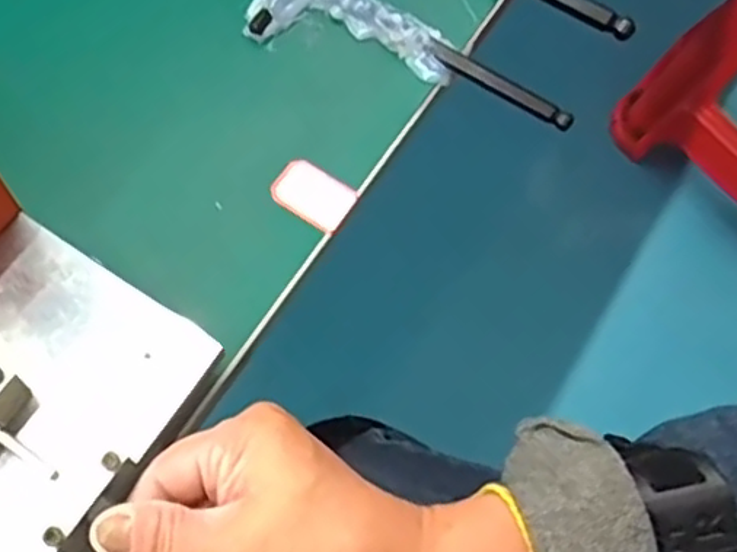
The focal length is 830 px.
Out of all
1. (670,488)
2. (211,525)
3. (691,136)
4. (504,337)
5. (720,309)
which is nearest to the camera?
(211,525)

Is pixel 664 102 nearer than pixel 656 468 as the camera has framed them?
No

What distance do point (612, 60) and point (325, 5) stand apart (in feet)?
3.339

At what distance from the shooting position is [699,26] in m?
1.111

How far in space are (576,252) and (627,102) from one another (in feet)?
0.885

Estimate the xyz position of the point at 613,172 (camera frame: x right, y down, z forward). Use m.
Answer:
(0.376, -0.161, 1.320)

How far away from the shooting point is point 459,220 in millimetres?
1457

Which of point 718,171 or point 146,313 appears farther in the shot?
point 718,171

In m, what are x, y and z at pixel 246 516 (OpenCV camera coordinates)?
(-0.039, 0.075, 0.260)

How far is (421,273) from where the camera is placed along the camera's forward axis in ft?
4.939

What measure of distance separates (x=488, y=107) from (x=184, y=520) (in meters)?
1.183

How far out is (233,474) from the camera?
270 mm

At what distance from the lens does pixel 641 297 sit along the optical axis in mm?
1404

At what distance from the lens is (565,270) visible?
4.693 feet

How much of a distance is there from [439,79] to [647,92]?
34.94 inches

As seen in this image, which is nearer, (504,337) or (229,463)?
(229,463)

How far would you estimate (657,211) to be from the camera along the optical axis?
4.284 ft

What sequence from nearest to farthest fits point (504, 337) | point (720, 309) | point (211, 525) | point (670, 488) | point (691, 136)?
point (211, 525) → point (670, 488) → point (691, 136) → point (720, 309) → point (504, 337)

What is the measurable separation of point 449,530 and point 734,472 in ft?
0.355

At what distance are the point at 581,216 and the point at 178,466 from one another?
1.177 m

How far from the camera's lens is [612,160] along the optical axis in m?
1.324

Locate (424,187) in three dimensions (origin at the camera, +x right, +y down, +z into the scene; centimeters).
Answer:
(9.4, -15.4, 144.9)

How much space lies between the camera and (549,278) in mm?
1448
